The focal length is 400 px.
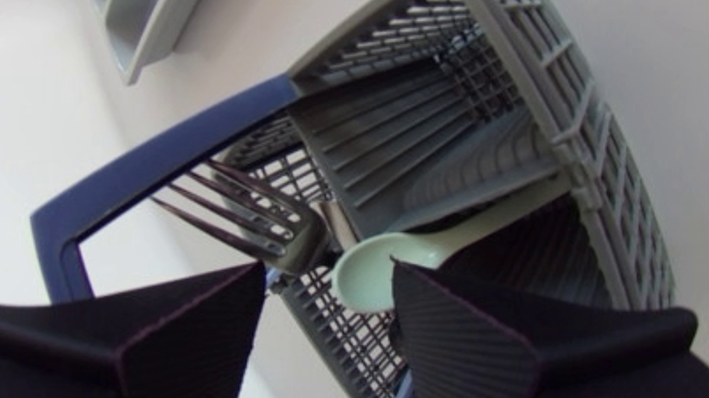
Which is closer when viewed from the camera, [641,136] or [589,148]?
[589,148]

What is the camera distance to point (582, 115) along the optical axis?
0.310 feet

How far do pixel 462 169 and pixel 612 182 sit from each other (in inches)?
1.97

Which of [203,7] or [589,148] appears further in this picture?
[203,7]

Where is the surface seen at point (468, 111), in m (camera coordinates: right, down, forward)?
(0.058, -0.043, 0.192)

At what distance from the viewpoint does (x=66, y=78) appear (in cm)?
54.0

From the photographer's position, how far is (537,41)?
95 mm

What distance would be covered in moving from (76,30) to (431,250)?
76.1 centimetres

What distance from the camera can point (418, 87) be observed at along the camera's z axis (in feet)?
0.574

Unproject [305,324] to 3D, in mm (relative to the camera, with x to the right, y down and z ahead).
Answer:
(-23, 63, 192)

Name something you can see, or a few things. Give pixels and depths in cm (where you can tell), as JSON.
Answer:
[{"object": "pale green spoon", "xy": [376, 270], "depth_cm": 12.7}, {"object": "fork", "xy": [242, 213]}, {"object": "blue handle", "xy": [133, 187], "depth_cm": 8.4}]

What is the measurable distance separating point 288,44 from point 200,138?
204mm

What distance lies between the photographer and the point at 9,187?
1.469 feet

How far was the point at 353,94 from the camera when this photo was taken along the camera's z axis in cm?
14.7

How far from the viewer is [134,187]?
84 millimetres

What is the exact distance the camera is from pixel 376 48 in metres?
0.128

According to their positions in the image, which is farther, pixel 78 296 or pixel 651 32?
pixel 651 32

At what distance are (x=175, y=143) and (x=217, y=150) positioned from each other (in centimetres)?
1.3
